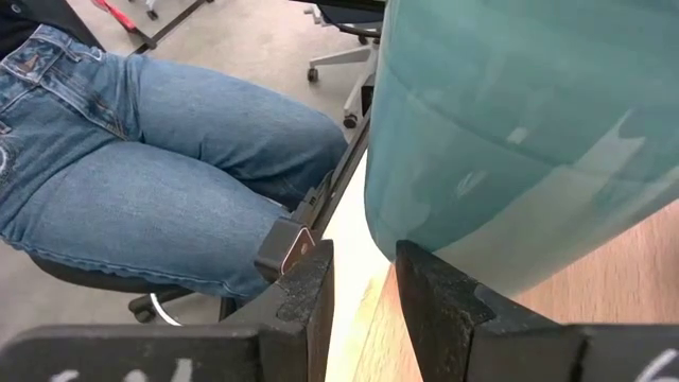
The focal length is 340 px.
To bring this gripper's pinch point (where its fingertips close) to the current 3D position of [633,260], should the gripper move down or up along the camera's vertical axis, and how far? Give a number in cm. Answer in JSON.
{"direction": "down", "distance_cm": 3.6}

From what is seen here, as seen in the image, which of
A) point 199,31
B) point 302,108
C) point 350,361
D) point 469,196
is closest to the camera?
point 469,196

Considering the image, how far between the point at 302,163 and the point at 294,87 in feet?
3.703

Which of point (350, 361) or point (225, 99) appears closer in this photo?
point (350, 361)

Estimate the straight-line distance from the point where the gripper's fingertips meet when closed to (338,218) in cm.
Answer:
21.5

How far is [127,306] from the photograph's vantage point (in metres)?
1.076

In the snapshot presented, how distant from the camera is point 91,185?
47.3 centimetres

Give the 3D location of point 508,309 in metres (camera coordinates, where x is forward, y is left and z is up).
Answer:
(0.063, -0.032, -0.021)

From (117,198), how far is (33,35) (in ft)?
0.939

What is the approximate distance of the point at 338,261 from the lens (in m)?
0.302

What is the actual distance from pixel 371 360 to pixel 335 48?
175.1cm

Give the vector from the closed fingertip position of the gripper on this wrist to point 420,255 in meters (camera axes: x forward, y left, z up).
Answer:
(-0.017, -0.012, 0.002)

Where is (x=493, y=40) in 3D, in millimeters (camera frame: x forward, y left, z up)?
(64, -30, 29)

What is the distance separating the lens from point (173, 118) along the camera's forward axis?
1.863 feet

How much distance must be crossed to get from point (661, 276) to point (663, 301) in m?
0.021

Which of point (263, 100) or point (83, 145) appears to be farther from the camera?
point (263, 100)

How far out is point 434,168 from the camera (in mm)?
88

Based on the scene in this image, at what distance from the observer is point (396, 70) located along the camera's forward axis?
8.2 cm

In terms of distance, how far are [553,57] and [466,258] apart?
0.061m

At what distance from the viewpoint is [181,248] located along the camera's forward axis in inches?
18.37

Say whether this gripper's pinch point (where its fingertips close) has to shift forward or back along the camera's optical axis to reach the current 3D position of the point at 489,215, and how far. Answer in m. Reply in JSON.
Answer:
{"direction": "back", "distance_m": 0.020}

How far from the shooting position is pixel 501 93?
0.069 m

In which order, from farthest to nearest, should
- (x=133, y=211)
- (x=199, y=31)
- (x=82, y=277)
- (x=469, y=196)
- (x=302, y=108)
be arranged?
1. (x=199, y=31)
2. (x=302, y=108)
3. (x=82, y=277)
4. (x=133, y=211)
5. (x=469, y=196)

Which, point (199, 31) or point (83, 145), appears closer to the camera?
point (83, 145)

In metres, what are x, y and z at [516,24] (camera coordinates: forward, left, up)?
(0.062, -0.033, 0.031)

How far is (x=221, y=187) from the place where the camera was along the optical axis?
519 mm
